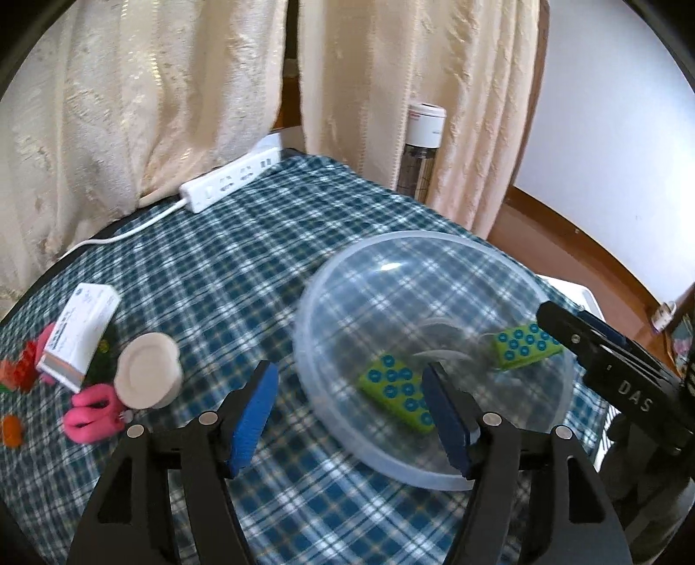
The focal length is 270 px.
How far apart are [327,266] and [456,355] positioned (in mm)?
127

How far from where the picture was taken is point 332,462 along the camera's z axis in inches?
5.64

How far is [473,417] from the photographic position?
0.07 m

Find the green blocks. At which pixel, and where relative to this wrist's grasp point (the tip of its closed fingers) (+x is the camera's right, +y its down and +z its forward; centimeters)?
(398, 391), offset (3.2, 2.8, 3.3)

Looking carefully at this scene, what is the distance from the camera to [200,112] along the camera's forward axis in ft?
0.99

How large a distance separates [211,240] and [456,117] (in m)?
0.75

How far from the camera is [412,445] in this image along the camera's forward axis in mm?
152

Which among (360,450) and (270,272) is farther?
(270,272)

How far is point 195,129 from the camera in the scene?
317 millimetres

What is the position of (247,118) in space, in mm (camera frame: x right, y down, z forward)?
(-139, -241, 290)

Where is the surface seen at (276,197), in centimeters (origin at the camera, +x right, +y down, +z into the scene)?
(-10.2, -13.7, 35.4)

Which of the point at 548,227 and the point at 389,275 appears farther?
the point at 548,227

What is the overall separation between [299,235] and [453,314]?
18.3 centimetres

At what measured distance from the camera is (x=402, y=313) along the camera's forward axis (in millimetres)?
226

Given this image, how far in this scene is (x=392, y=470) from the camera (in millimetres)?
114

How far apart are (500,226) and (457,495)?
2.06 meters

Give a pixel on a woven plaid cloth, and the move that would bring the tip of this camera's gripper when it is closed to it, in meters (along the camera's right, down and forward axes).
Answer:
(243, 270), offset (-0.104, -0.059, 0.121)

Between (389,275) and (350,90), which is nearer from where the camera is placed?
(389,275)

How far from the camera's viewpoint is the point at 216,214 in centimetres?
32.6
